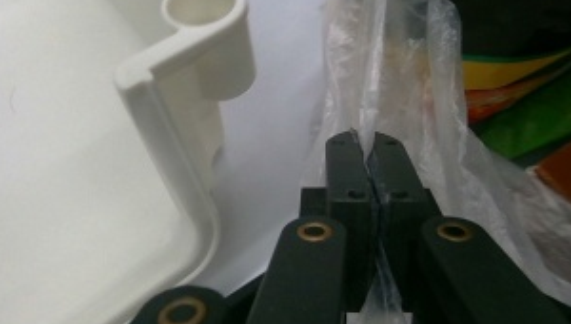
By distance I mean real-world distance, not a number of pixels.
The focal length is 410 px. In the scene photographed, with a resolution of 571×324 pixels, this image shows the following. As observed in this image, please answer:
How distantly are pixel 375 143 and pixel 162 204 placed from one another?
0.09 metres

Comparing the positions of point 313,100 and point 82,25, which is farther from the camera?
point 82,25

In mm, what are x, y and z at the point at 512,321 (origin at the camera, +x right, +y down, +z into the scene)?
(29, 20, 51)

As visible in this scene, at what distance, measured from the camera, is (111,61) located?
0.626ft

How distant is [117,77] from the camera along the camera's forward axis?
0.08 meters

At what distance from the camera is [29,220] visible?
0.514ft

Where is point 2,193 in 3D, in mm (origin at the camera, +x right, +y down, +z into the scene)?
(-105, 11, 163)

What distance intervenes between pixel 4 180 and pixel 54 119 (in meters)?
0.03

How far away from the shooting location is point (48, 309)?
0.461 ft

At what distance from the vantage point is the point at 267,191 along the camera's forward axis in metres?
0.15

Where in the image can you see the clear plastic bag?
(410, 77)

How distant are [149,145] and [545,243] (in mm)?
124

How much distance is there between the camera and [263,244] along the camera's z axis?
0.15 m

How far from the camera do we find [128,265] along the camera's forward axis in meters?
0.14

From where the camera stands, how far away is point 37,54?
19.7 cm

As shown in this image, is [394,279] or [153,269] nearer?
[394,279]

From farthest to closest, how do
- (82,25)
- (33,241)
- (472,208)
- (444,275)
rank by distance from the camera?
(82,25) → (33,241) → (472,208) → (444,275)

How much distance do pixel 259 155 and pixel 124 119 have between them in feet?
0.20
